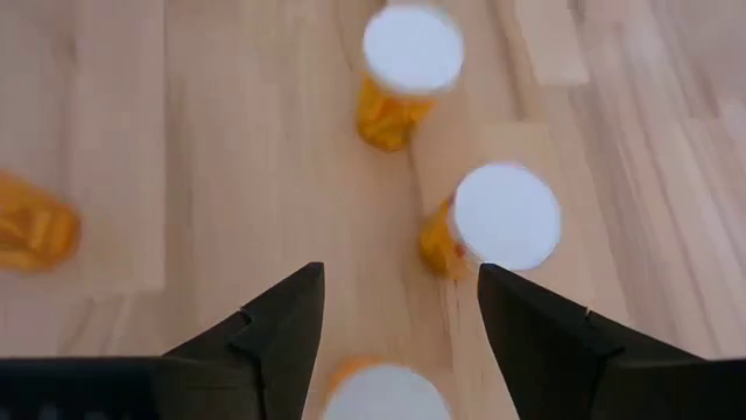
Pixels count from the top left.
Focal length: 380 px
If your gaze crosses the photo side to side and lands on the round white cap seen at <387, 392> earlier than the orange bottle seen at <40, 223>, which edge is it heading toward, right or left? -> left
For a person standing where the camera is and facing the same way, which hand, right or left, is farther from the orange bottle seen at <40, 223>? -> right
